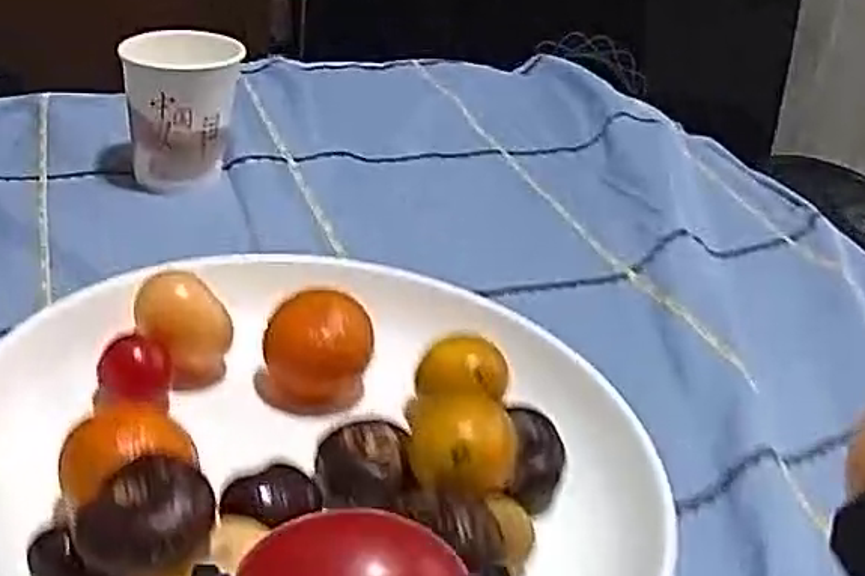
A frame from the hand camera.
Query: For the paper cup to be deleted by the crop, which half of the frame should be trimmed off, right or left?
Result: left
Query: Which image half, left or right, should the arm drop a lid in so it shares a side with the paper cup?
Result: left
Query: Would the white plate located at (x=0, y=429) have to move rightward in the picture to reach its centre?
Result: yes
